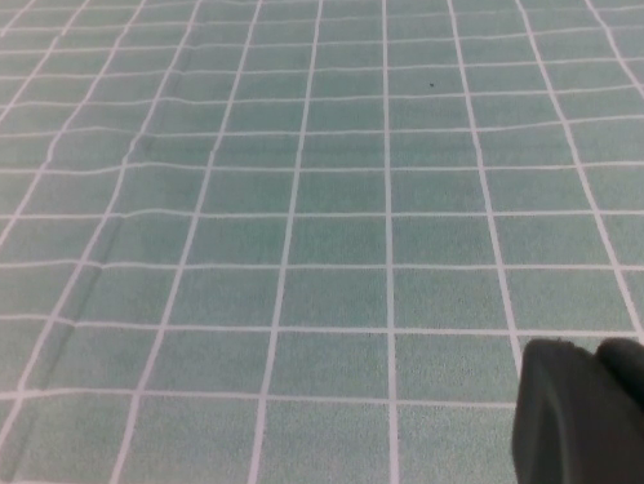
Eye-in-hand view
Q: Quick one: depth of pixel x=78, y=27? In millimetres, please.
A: 551 millimetres
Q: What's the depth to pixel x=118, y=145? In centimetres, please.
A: 41.8 centimetres
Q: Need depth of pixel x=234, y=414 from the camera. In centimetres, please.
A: 26.8 centimetres
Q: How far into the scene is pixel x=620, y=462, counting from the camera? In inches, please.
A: 3.0 inches
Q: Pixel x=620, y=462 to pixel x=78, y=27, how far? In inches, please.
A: 21.4 inches
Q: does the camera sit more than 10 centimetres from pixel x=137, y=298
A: yes
